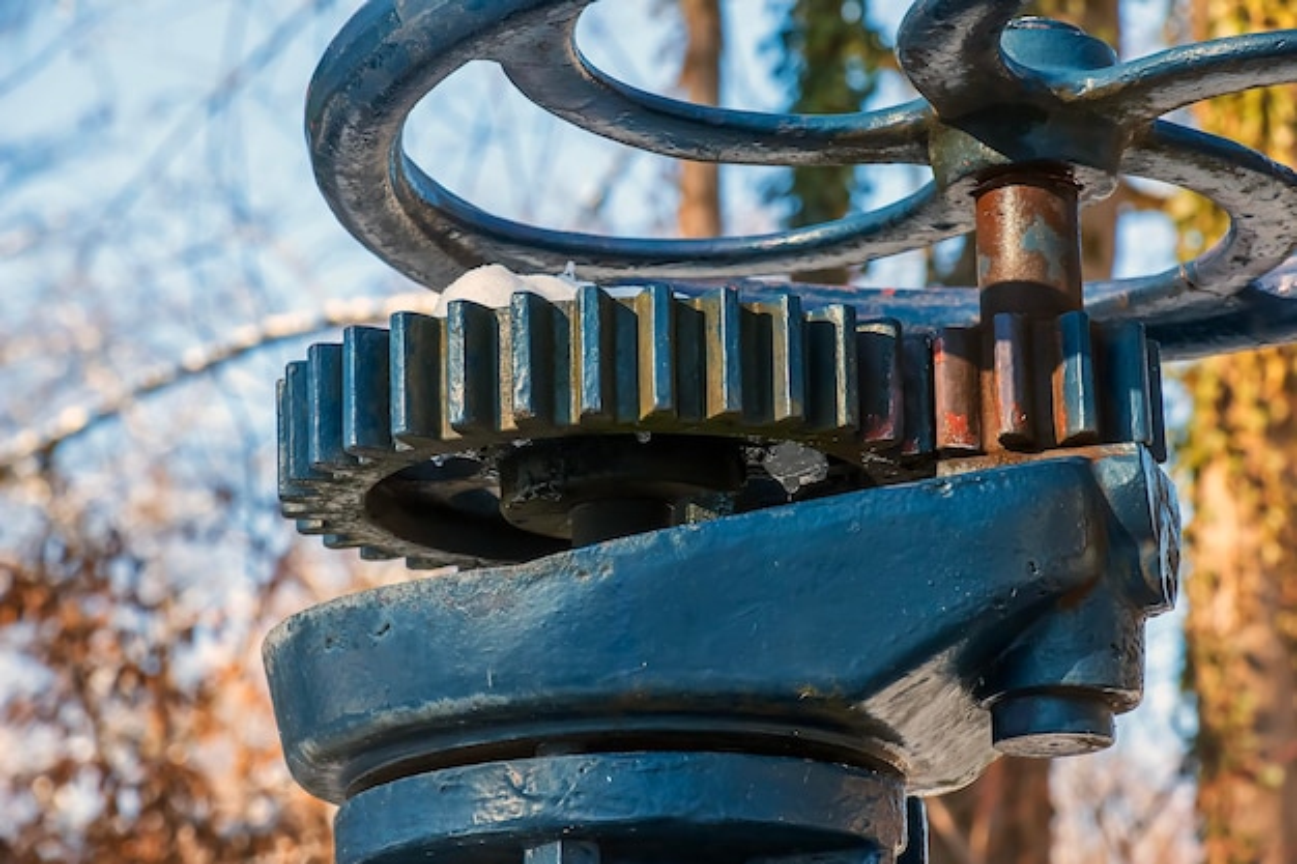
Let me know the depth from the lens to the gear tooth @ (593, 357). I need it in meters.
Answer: It's 1.213 meters away.
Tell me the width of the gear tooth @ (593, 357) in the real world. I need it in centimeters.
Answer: Best guess: 1.6 centimeters.
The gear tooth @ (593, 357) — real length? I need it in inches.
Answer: I make the gear tooth @ (593, 357) about 2.1 inches.
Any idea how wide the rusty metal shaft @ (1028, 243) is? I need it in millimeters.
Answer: Close to 41 millimeters.
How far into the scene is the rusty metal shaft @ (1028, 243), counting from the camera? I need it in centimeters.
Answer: Close to 127.6 centimeters.
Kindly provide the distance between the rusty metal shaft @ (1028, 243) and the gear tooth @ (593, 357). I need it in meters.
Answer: Roughly 0.191 meters.
